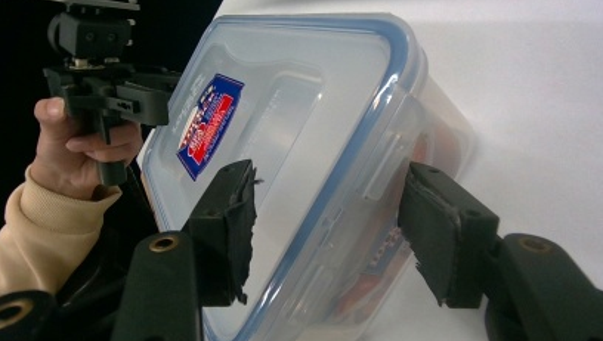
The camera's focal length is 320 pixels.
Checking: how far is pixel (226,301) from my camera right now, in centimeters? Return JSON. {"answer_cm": 7.2}
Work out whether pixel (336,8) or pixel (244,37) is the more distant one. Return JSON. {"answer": "pixel (336,8)"}
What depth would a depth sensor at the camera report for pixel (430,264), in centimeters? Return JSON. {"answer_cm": 7.8}
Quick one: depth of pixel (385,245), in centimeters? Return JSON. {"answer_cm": 10.0}
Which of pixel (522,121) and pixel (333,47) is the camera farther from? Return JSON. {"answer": "pixel (522,121)"}
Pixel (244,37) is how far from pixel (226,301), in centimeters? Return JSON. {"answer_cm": 14.0}
